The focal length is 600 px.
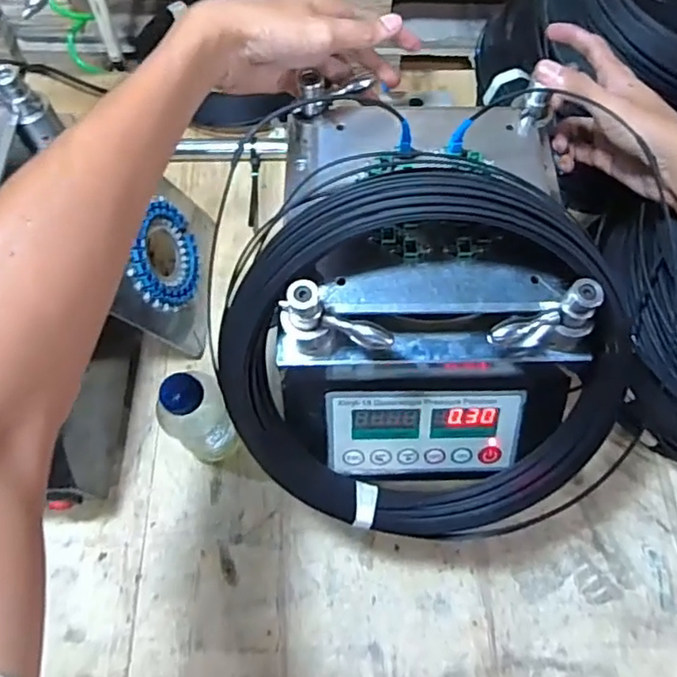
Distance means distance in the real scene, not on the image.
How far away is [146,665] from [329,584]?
0.17 metres

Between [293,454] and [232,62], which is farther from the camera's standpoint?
[293,454]

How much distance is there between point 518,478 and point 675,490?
24.9 cm

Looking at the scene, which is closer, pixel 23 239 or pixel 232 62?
pixel 23 239

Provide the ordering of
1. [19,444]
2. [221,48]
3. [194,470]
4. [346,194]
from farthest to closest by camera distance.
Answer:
[194,470] → [346,194] → [221,48] → [19,444]

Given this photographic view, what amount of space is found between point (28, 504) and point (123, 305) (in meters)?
0.34

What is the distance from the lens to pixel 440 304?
0.39 meters

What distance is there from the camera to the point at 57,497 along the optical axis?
561 mm

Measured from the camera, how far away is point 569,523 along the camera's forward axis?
1.963 ft

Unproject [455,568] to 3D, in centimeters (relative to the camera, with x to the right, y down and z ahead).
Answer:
(11.2, 21.4, 59.0)

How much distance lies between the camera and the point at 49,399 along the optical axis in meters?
0.27

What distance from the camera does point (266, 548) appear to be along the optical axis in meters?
0.60

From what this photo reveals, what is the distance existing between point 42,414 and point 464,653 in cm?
45.9

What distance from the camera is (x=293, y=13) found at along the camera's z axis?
1.188 ft

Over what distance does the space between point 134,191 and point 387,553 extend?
1.403 feet

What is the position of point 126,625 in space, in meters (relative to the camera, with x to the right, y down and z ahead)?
(-0.188, 0.252, 0.582)

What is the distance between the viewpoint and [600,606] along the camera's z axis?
576 mm

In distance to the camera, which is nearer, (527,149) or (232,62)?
(232,62)

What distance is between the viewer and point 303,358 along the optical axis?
419 mm

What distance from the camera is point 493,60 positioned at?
2.256 feet

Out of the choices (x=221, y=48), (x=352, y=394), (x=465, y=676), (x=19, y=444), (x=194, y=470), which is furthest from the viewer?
(x=194, y=470)

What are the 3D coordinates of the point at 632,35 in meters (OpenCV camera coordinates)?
(0.284, -0.292, 0.531)

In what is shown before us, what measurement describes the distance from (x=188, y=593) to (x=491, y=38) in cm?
68.9
